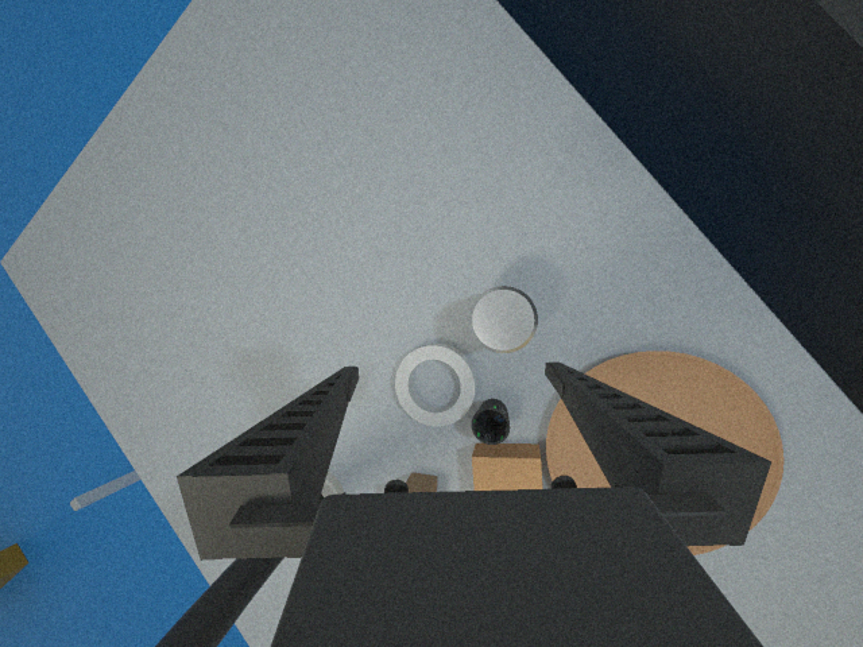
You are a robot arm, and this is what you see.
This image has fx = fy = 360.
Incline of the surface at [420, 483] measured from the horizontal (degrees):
90
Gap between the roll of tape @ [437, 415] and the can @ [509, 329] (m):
0.045
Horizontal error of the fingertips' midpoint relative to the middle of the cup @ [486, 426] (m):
0.133
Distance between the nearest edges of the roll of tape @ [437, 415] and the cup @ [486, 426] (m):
0.011
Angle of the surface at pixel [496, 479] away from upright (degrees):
90
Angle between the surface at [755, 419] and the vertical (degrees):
66
